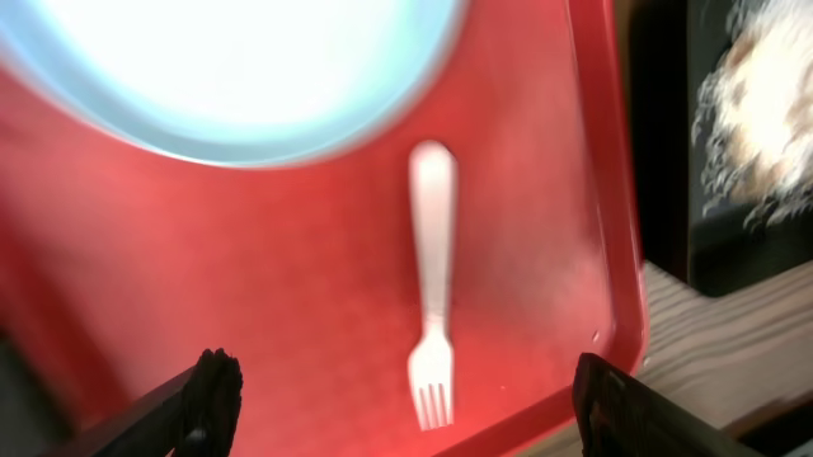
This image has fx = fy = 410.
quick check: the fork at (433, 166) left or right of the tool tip right
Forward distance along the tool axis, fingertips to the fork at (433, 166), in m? 0.129m
